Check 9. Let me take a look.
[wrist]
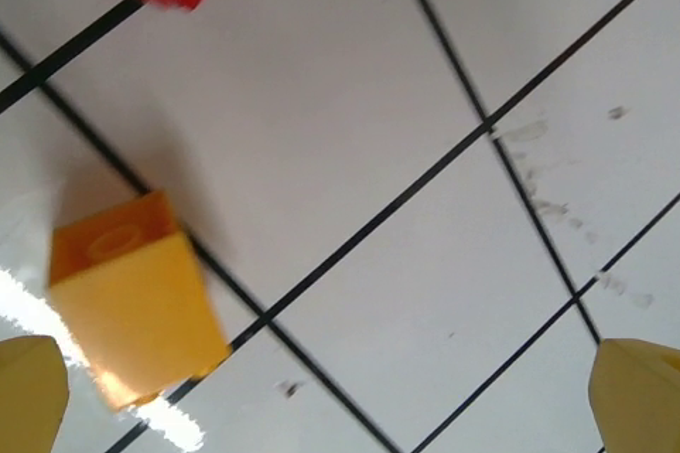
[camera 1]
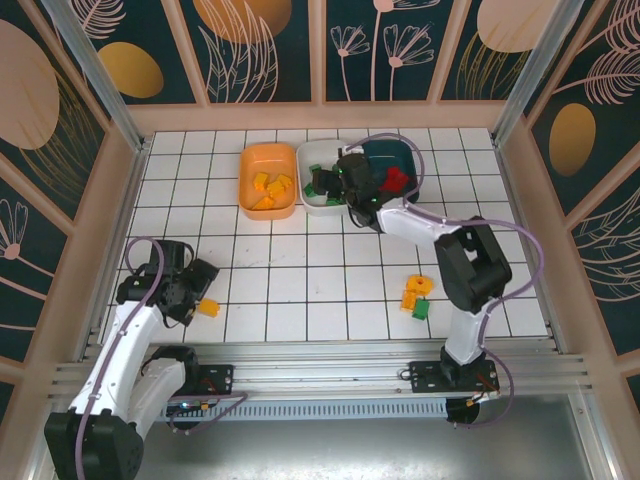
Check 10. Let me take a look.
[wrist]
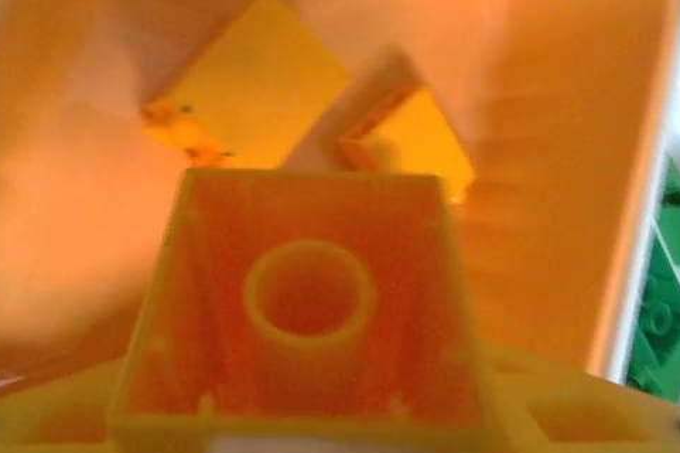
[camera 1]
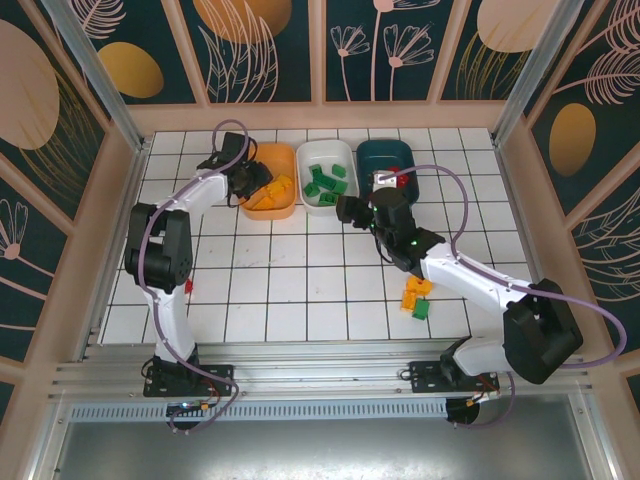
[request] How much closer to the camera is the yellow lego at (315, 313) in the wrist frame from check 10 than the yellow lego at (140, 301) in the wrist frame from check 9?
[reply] 1.8 in
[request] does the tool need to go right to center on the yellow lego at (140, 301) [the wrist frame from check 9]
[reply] Nope
